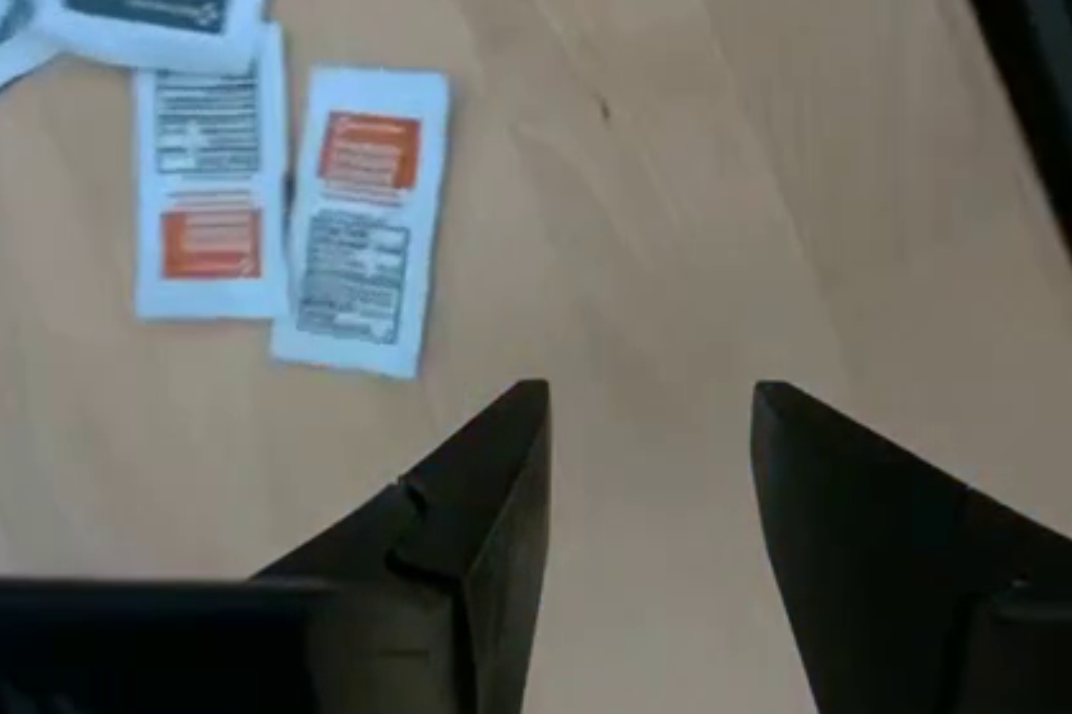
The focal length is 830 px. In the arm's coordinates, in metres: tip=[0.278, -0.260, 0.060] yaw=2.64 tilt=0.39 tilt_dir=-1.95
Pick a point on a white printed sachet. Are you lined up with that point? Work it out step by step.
White printed sachet: pixel (376, 116)
Where the gripper would land: (618, 391)
Offset right in the picture ≈ -0.046 m
Offset up in the picture ≈ 0.053 m
Picture right, in the arm's axes = (cos(yaw), sin(yaw)) = (cos(2.64), sin(2.64)) = (-0.877, 0.481)
Picture up, in the arm's axes = (-sin(yaw), cos(yaw)) = (-0.481, -0.877)
Move = offset right × picture right + offset up × picture up = -0.046 × (-0.877, 0.481) + 0.053 × (-0.481, -0.877) = (0.015, -0.069) m
Goal = tip + move = (0.278, -0.260) + (0.015, -0.069) = (0.293, -0.329) m
Distance to move = √(0.015² + (-0.069)²) = 0.071 m
Lined up (within 0.02 m)? 0.071 ≥ 0.02, so no
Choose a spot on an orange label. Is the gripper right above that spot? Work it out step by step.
Orange label: pixel (213, 235)
Where the gripper would land: (618, 391)
Offset right in the picture ≈ -0.079 m
Offset up in the picture ≈ 0.031 m
Picture right, in the arm's axes = (cos(yaw), sin(yaw)) = (cos(2.64), sin(2.64)) = (-0.877, 0.481)
Picture up, in the arm's axes = (-sin(yaw), cos(yaw)) = (-0.481, -0.877)
Move = offset right × picture right + offset up × picture up = -0.079 × (-0.877, 0.481) + 0.031 × (-0.481, -0.877) = (0.054, -0.065) m
Goal = tip + move = (0.278, -0.260) + (0.054, -0.065) = (0.332, -0.325) m
Distance to move = √(0.054² + (-0.065)²) = 0.085 m
Lined up (within 0.02 m)? 0.085 ≥ 0.02, so no
